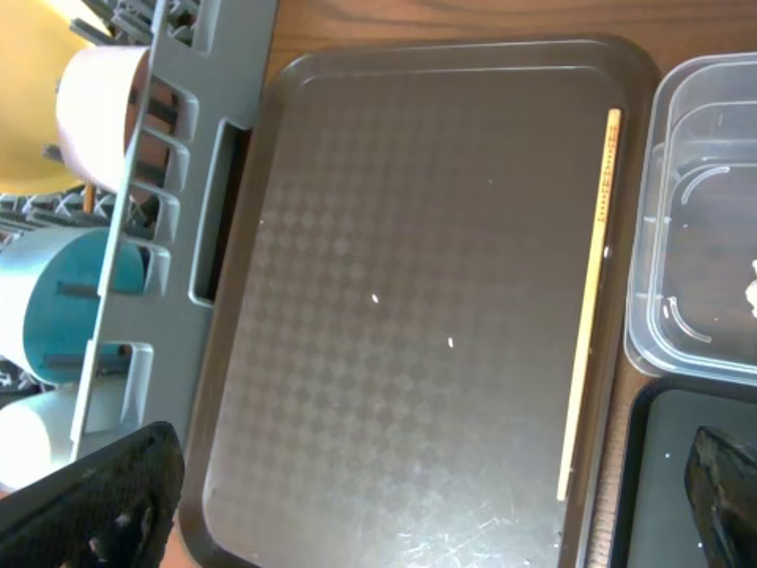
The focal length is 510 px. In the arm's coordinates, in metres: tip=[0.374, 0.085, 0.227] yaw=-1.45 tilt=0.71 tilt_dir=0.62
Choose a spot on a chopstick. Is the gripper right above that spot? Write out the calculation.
Chopstick: pixel (595, 262)
Going straight down, the gripper lands at: (575, 405)
Offset right in the picture ≈ 0.015 m
Offset up in the picture ≈ 0.085 m
Picture right, in the arm's axes = (cos(yaw), sin(yaw)) = (cos(-1.45), sin(-1.45)) = (0.121, -0.993)
Picture up, in the arm's axes = (-sin(yaw), cos(yaw)) = (0.993, 0.121)
Move = offset right * picture right + offset up * picture up = 0.015 * (0.121, -0.993) + 0.085 * (0.993, 0.121) = (0.086, -0.005) m
Target = tip + move = (0.374, 0.085) + (0.086, -0.005) = (0.460, 0.080) m
Distance to move = sqrt(0.086^2 + (-0.005)^2) = 0.086 m
Lined up (within 0.02 m)? 0.086 >= 0.02, so no
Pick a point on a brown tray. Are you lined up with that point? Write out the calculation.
Brown tray: pixel (374, 444)
Going straight down, the gripper lands at: (575, 405)
Offset right in the picture ≈ -0.133 m
Offset up in the picture ≈ -0.029 m
Picture right, in the arm's axes = (cos(yaw), sin(yaw)) = (cos(-1.45), sin(-1.45)) = (0.121, -0.993)
Picture up, in the arm's axes = (-sin(yaw), cos(yaw)) = (0.993, 0.121)
Move = offset right * picture right + offset up * picture up = -0.133 * (0.121, -0.993) + (-0.029) * (0.993, 0.121) = (-0.045, 0.129) m
Target = tip + move = (0.374, 0.085) + (-0.045, 0.129) = (0.329, 0.214) m
Distance to move = sqrt((-0.045)^2 + 0.129^2) = 0.137 m
Lined up (within 0.02 m)? 0.137 >= 0.02, so no
